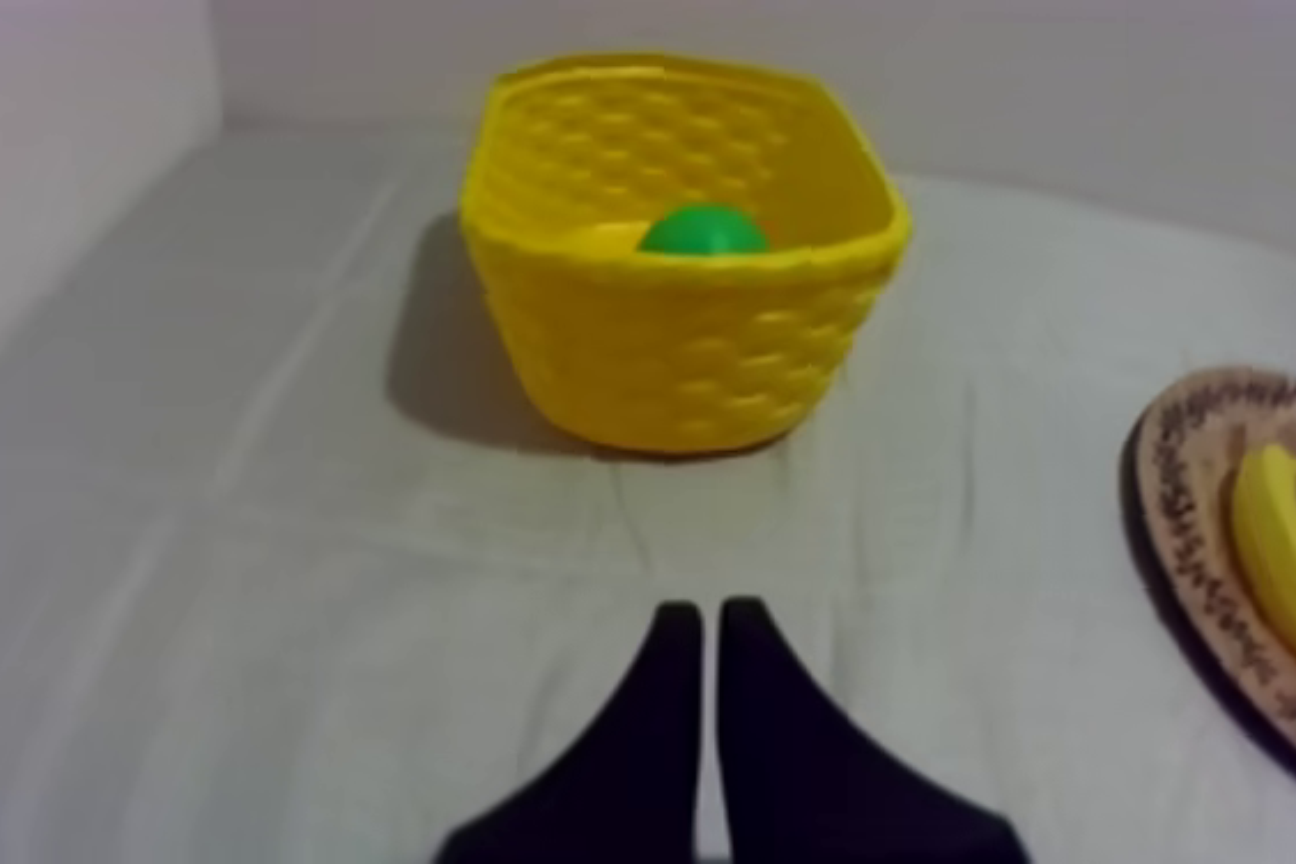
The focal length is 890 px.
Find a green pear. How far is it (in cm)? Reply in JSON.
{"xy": [702, 228], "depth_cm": 43.5}
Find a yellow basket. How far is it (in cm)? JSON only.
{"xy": [688, 345], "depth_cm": 35.2}
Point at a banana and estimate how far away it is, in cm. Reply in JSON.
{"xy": [1290, 564], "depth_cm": 34.9}
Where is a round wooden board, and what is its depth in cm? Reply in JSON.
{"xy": [1216, 623], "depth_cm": 34.9}
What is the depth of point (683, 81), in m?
0.493
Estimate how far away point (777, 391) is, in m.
0.387
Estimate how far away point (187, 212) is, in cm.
55.4
